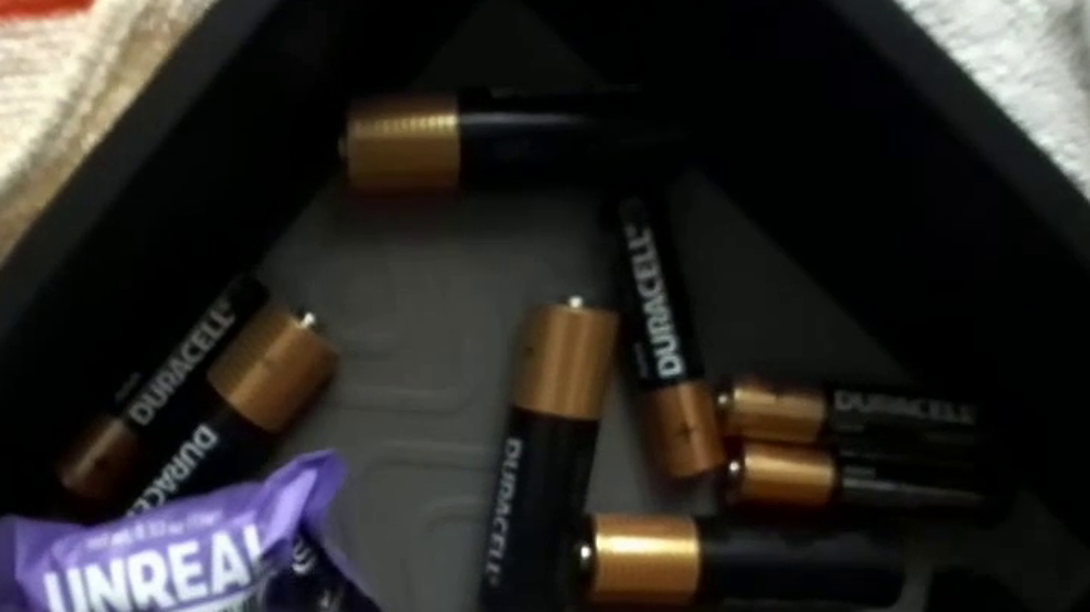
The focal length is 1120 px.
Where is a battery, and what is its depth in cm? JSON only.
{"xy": [652, 559], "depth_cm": 16.7}
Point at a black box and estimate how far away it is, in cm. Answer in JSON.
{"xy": [713, 6], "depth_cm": 13.4}
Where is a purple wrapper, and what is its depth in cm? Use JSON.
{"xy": [116, 609], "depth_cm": 14.8}
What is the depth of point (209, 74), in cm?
12.1
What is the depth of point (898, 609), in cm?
18.4
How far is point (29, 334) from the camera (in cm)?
13.1
